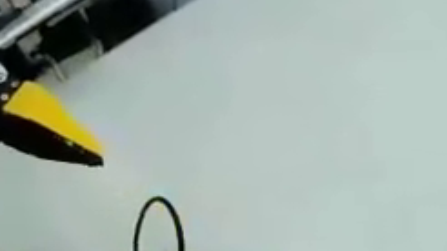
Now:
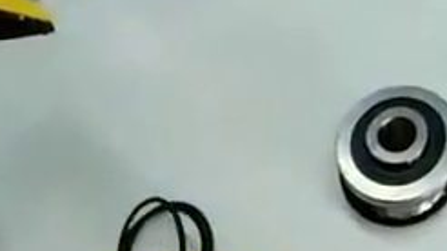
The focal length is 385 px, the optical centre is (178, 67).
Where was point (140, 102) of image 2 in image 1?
[82, 234]
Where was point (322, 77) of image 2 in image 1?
[216, 239]
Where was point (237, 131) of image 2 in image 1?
out of view
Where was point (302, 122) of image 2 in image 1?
out of view
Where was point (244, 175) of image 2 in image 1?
out of view
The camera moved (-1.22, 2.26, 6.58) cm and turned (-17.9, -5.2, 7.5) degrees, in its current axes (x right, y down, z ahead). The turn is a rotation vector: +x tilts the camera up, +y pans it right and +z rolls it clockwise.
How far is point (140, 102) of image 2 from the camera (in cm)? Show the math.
Match in image 1: (82, 234)
Lens distortion: too large to triangulate
Depth ≈ 21.9 cm
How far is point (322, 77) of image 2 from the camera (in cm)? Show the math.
Match in image 1: (216, 239)
Lens distortion: too large to triangulate
Depth ≈ 15.9 cm
